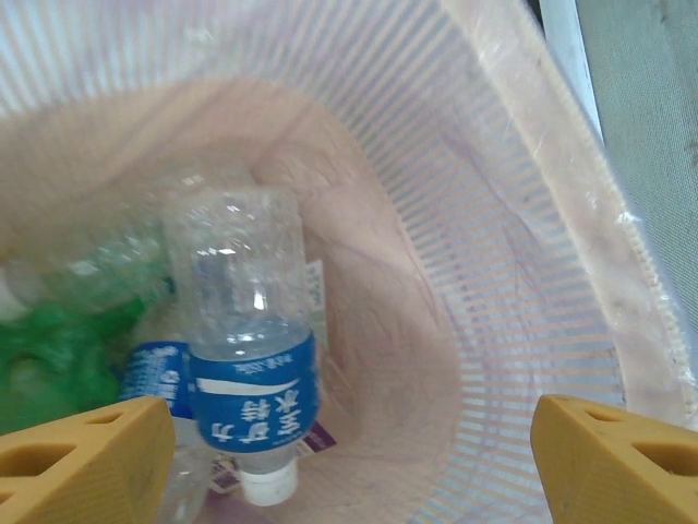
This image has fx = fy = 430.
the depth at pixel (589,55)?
roughly 303 mm
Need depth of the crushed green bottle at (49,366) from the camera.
roughly 203 mm
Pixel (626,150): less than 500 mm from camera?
yes
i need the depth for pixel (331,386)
roughly 295 mm
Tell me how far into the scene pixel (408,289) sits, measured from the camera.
roughly 224 mm
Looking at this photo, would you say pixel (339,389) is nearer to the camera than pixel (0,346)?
no
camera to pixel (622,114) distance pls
roughly 283 mm
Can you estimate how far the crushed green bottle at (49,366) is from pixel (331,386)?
roughly 164 mm
